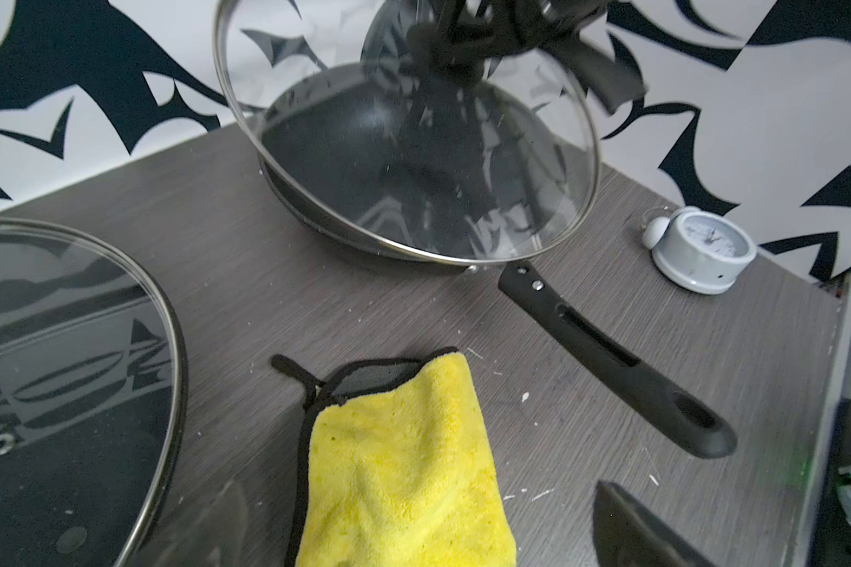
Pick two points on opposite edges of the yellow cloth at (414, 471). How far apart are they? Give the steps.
Real size ≈ 13.7 cm
Edge pixels: (297, 477), (495, 467)
Size in pixels = √((495 − 297)² + (477 − 467)²) = 198 px
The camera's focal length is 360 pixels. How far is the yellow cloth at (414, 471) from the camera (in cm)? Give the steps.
Distance = focal length × real size / size in pixels = 360 × 13.7 / 198 = 24.9 cm
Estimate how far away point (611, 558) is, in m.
0.09
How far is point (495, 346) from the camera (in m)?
0.35
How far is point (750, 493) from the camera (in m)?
0.30
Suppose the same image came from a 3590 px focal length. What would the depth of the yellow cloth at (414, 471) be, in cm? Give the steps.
Distance = focal length × real size / size in pixels = 3590 × 13.7 / 198 = 248.4 cm
